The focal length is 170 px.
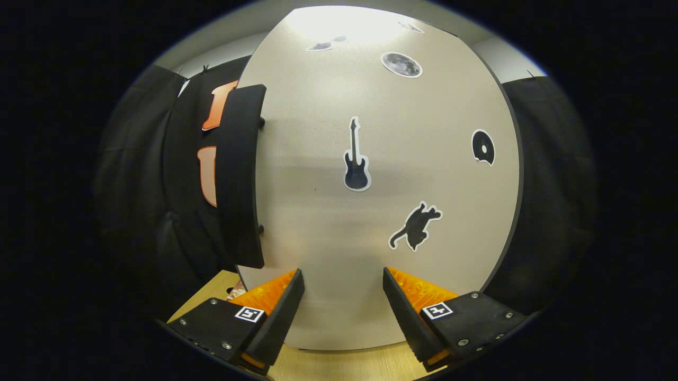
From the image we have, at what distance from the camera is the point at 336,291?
0.154 meters

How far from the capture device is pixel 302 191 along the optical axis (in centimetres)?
13.4

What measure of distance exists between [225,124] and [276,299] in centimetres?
14.0

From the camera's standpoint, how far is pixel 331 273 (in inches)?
5.85

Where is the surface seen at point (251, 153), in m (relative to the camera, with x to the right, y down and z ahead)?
(-0.055, -0.029, 0.092)

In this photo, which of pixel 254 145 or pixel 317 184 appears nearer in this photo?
pixel 254 145

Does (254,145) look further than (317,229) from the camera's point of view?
No

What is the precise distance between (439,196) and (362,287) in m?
0.131

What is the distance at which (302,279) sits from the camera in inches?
5.67

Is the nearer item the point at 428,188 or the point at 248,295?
the point at 248,295

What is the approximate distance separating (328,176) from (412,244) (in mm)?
107

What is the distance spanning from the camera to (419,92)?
0.398ft

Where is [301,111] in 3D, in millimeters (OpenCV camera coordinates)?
(-33, -78, 122)

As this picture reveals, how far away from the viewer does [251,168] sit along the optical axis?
0.309 ft

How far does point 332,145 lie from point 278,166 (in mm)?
47

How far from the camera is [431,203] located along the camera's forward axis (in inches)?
5.48

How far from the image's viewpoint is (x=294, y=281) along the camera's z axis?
0.119 m

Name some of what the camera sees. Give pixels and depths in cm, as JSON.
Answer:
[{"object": "closed cabinet door", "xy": [371, 211], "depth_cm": 13.9}]
